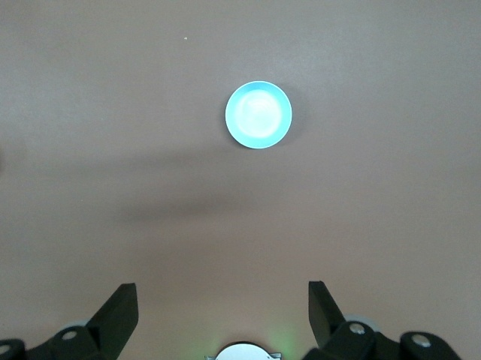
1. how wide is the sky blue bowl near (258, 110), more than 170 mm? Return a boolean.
False
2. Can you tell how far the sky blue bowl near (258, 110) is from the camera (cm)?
55.8 cm
